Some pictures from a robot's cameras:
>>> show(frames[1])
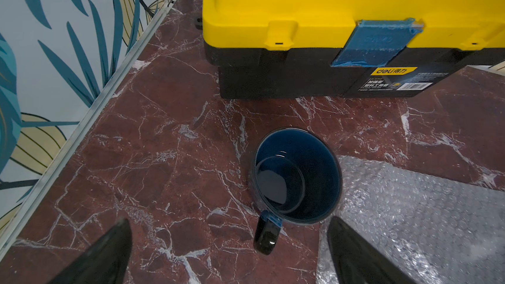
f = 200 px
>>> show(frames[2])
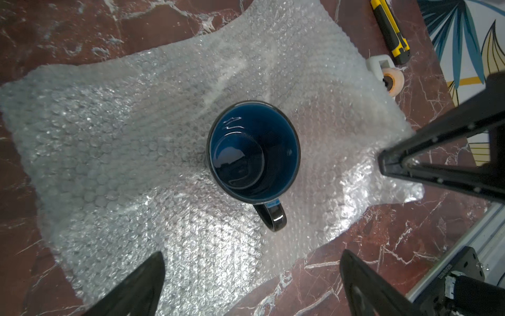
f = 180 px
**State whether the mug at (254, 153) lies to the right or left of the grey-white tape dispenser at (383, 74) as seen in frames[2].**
Left

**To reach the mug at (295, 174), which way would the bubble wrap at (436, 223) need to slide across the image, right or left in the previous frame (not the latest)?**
Left

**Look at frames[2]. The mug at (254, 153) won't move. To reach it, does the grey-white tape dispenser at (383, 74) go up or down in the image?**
Down

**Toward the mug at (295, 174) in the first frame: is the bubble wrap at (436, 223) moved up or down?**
Up

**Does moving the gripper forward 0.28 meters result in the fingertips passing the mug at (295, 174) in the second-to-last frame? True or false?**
True

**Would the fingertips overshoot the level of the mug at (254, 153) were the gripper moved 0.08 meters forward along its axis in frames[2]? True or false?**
False

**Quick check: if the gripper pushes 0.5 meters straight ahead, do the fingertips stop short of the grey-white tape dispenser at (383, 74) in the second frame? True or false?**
False

